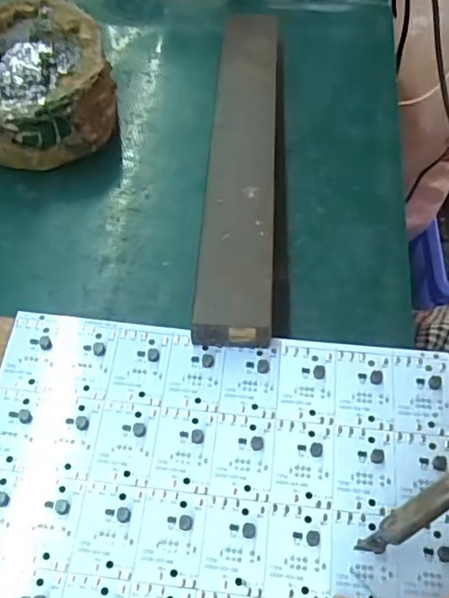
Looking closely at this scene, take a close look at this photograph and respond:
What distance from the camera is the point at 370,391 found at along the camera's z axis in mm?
217

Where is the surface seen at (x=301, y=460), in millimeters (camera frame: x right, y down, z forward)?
(27, 57, 204)

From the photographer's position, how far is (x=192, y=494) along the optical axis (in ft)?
0.646

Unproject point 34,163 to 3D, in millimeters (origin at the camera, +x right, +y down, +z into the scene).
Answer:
(-94, -67, 292)

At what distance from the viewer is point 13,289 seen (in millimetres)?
261

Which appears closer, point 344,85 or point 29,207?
point 29,207

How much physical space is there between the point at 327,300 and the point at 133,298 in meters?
0.086

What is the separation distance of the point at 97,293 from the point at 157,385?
65 millimetres

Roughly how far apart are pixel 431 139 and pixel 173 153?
1.809 ft

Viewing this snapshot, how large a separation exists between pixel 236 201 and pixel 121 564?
0.491 feet

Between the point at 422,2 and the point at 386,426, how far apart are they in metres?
0.588

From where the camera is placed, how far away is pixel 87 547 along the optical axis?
0.187m

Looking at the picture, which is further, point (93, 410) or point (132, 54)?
point (132, 54)

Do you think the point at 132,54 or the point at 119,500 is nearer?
the point at 119,500

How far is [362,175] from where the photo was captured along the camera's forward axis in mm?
299

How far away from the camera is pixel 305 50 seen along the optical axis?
0.344 metres

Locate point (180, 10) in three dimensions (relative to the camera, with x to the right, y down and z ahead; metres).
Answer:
(-0.027, -0.171, 0.362)

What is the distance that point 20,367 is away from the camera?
22.1 cm

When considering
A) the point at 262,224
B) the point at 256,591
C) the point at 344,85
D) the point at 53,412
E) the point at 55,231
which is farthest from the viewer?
the point at 344,85

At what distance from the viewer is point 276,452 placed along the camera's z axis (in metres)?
0.205

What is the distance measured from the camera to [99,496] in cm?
19.6

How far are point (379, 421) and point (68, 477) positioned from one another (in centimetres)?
11.3

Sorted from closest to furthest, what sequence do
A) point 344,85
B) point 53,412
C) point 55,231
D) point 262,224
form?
point 53,412 → point 262,224 → point 55,231 → point 344,85
